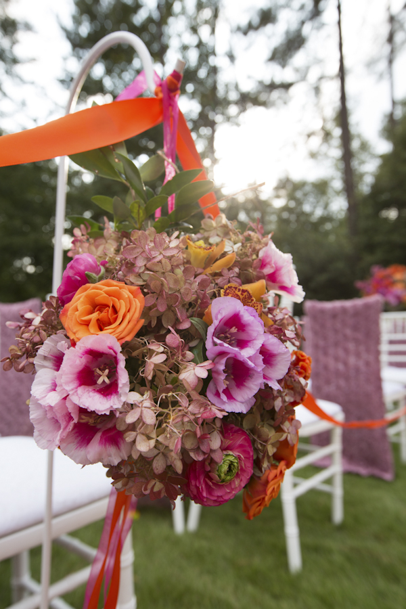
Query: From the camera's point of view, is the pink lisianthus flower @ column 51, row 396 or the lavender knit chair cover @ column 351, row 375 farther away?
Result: the lavender knit chair cover
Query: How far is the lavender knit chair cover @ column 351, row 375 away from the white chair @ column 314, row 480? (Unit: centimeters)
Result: 61.8 cm
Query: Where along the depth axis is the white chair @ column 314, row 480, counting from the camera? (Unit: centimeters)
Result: 145.3 cm
